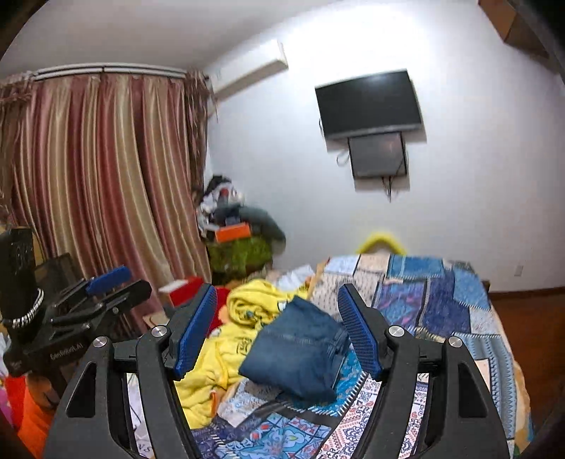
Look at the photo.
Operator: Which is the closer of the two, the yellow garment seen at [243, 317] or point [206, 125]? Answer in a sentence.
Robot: For the yellow garment seen at [243, 317] versus point [206, 125], closer to the camera is the yellow garment seen at [243, 317].
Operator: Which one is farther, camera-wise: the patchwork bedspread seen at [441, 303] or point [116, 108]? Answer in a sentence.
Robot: Out of the patchwork bedspread seen at [441, 303] and point [116, 108], the one further from the camera is point [116, 108].
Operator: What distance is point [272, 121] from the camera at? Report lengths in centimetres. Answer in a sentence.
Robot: The camera sees point [272, 121] at a depth of 174.8 centimetres.
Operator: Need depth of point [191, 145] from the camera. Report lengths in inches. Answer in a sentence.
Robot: Along the camera's viewing axis, point [191, 145] is 79.0 inches out.
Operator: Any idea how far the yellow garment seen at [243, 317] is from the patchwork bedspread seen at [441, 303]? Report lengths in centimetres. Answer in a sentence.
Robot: The vector from the yellow garment seen at [243, 317] to the patchwork bedspread seen at [441, 303] has a length of 68.0 centimetres.
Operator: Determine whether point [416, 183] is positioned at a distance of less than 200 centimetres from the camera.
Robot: Yes.
